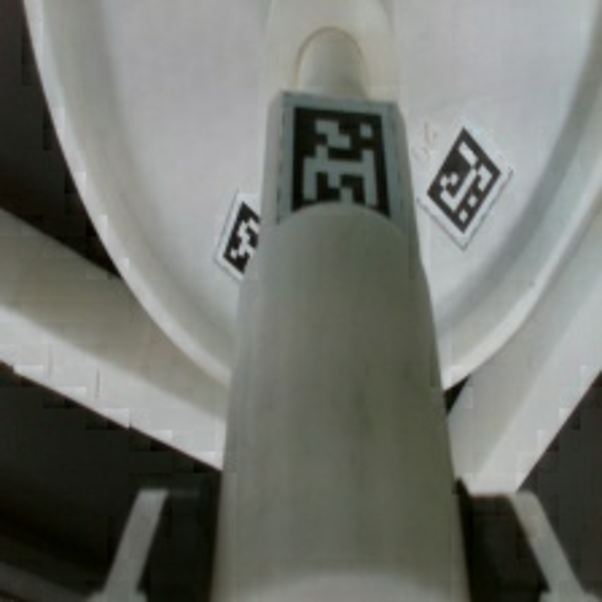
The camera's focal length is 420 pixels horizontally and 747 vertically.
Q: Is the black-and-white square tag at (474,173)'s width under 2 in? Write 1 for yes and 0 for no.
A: 1
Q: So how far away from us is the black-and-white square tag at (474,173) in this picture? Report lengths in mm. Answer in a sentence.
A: Measured from the camera, the black-and-white square tag at (474,173) is 169 mm away.
